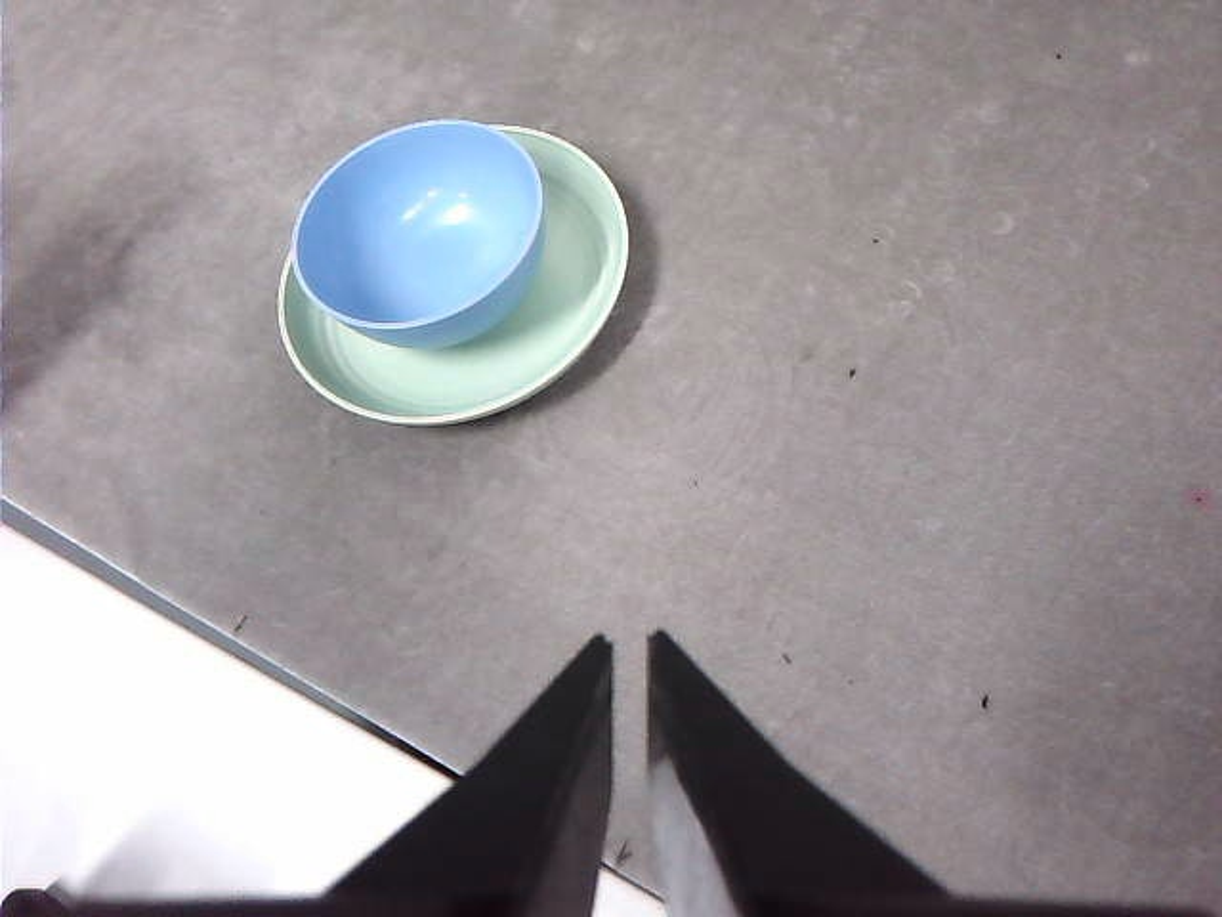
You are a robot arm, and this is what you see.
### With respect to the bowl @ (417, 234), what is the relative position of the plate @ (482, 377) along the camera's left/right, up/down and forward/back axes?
43 mm right, 85 mm down and 40 mm back.

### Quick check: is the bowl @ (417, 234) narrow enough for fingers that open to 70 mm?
No.

